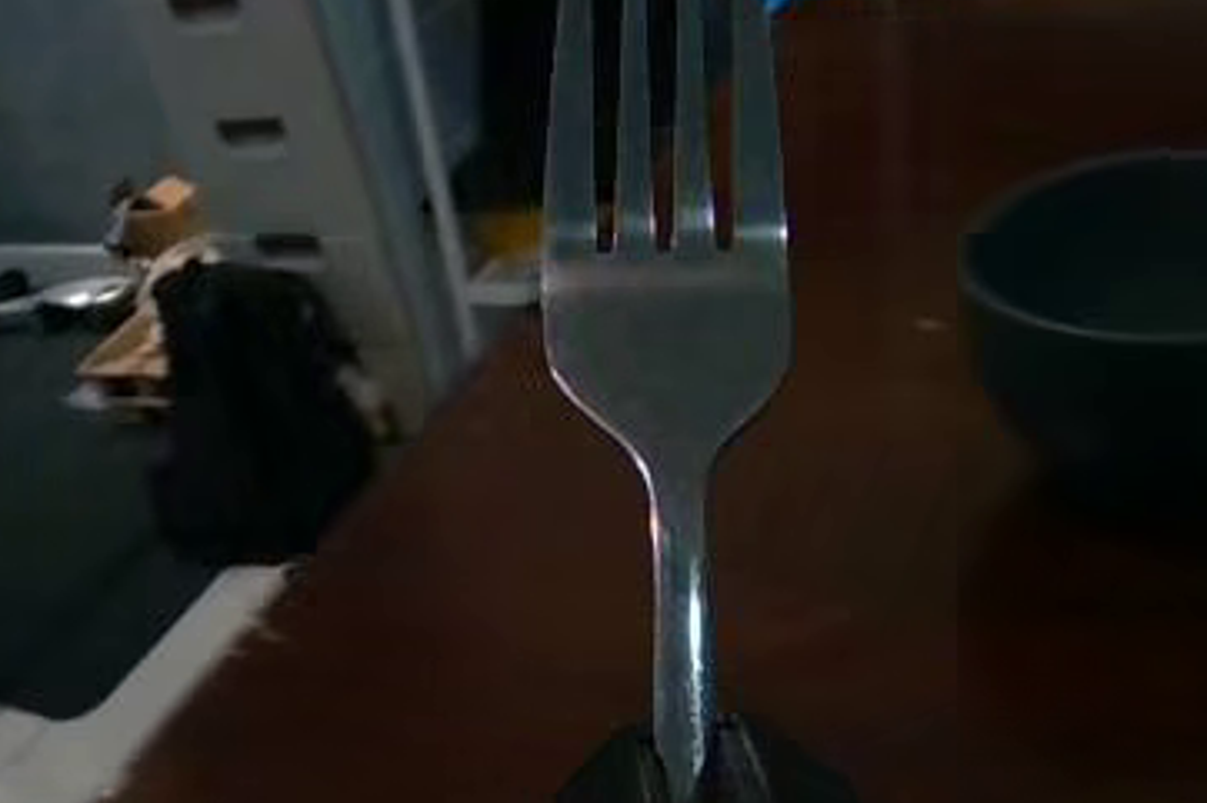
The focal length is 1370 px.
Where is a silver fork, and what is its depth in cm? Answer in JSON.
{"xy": [668, 341], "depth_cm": 12.9}
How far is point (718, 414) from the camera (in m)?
0.12
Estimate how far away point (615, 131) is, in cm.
14.4
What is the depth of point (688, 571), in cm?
11.9
